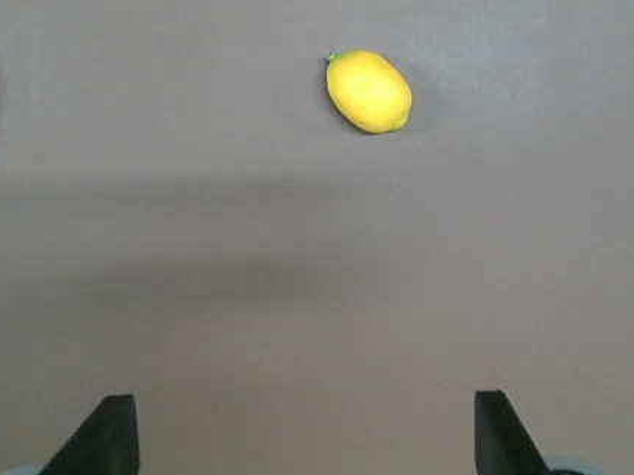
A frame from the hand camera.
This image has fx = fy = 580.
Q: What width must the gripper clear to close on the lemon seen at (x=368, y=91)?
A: 6.1 cm.
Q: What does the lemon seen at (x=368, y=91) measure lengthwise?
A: 9.1 cm.
